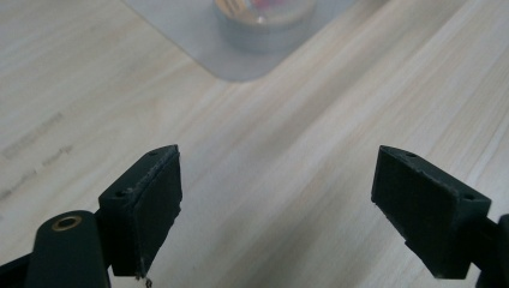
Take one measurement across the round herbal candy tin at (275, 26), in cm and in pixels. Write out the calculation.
True span ≈ 6.6 cm
Edges: (220, 26), (307, 26)
Span in the image = 307 - 220 = 87 px
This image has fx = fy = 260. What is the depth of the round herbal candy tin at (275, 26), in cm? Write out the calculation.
Depth = focal length · true span / span in the image = 260 · 6.6 / 87 = 19.7 cm
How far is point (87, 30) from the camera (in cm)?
20.1
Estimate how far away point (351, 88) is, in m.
0.168
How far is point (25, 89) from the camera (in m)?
0.180
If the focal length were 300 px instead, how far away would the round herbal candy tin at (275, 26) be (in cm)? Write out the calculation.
Depth = focal length · true span / span in the image = 300 · 6.6 / 87 = 22.8 cm
